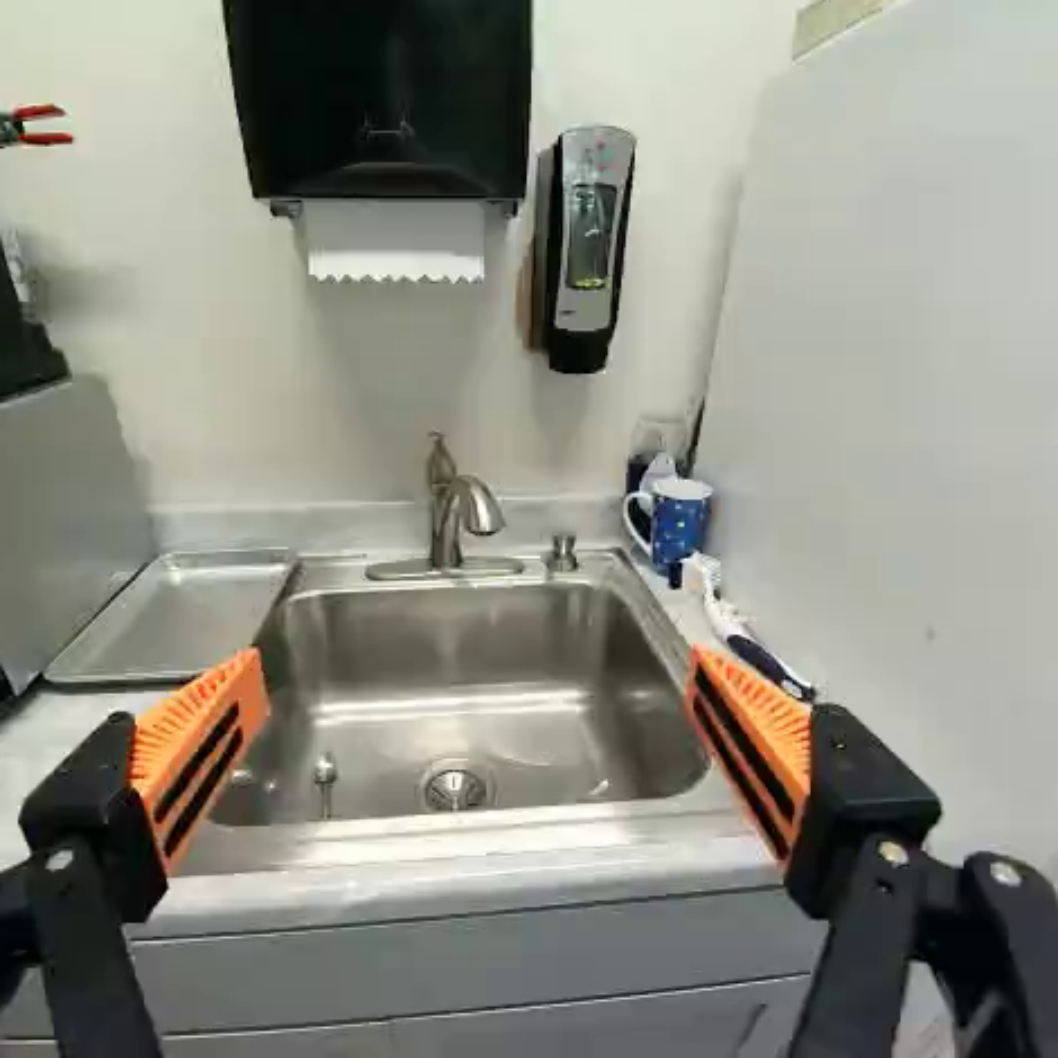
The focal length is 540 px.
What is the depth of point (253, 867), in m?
0.45
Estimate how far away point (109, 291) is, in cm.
77.5
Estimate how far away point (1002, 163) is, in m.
0.38
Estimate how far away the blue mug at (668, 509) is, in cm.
82.8
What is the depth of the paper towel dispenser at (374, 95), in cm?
53.3
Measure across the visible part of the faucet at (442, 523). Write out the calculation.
True size ≈ 22.7 cm
Opposite edges: (439, 432), (445, 574)
Size in the image = sqrt((445 - 439)^2 + (574 - 432)^2) = 142 px
